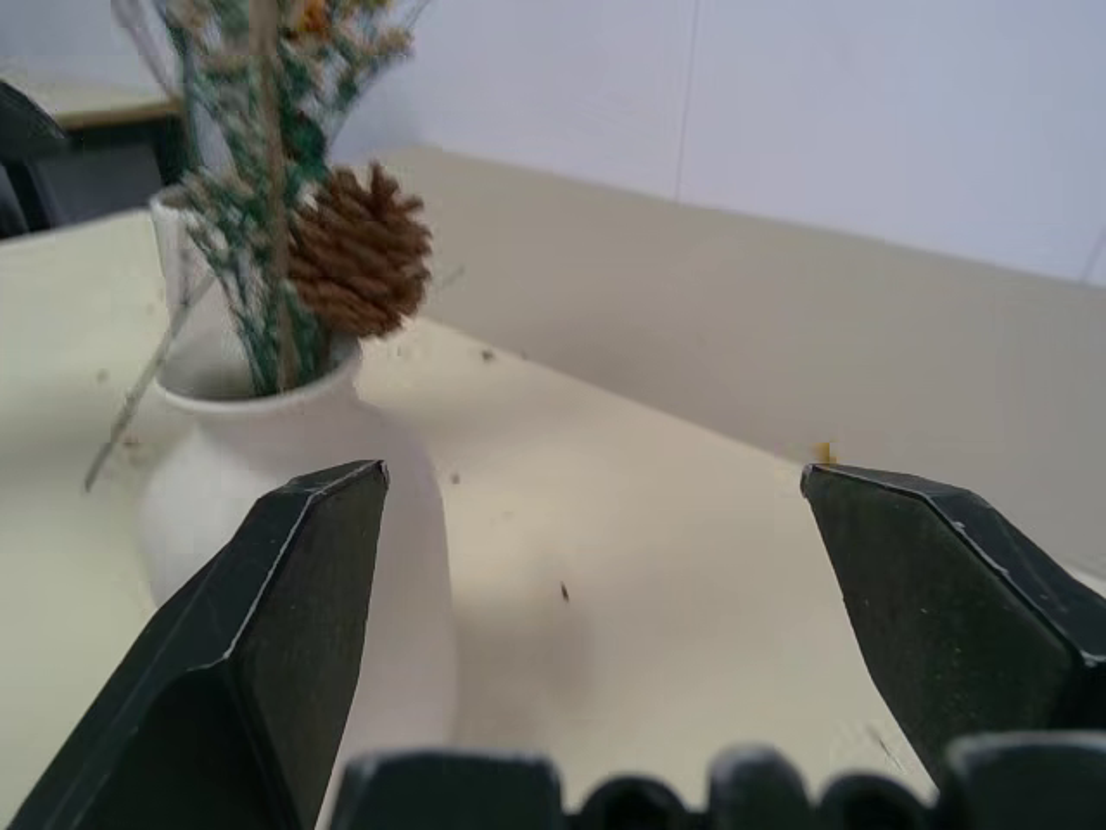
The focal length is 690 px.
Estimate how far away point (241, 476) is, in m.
0.159
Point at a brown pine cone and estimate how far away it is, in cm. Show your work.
Position in the image: (355, 253)
Edges: (313, 309), (415, 196)
Span in the image = √((415 - 313)² + (309 - 196)²) = 152 px
Physical span ≈ 3.6 cm
Depth = focal length × physical span / span in the image = 690 × 3.6 / 152 = 16.3 cm
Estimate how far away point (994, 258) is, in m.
0.583
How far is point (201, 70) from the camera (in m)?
0.139
